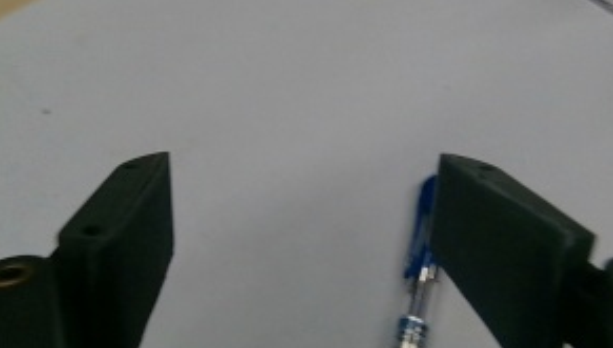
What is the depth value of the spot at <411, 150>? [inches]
It's about 8.4 inches away.
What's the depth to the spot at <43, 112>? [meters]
It's roughly 0.253 meters from the lens.
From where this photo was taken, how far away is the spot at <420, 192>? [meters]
Close to 0.200 meters.
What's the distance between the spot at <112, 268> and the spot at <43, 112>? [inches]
Somewhere around 9.0 inches.
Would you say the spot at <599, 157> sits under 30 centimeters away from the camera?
Yep.
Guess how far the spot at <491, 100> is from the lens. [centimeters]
22.2 centimeters or so.
